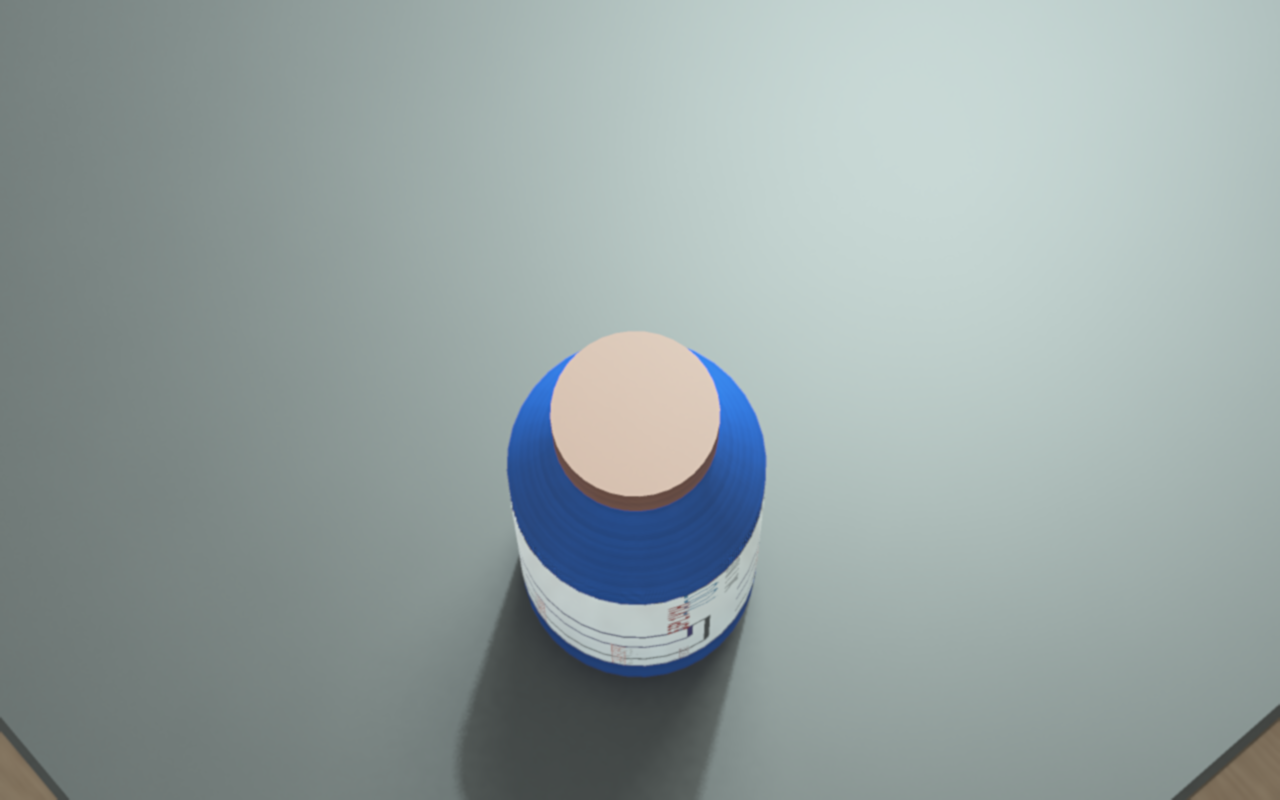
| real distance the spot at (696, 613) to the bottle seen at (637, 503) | 0.075 m |
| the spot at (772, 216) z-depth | 0.909 m |
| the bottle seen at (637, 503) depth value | 0.760 m |
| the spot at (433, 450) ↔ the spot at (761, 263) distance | 0.080 m |
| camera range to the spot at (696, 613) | 0.831 m |
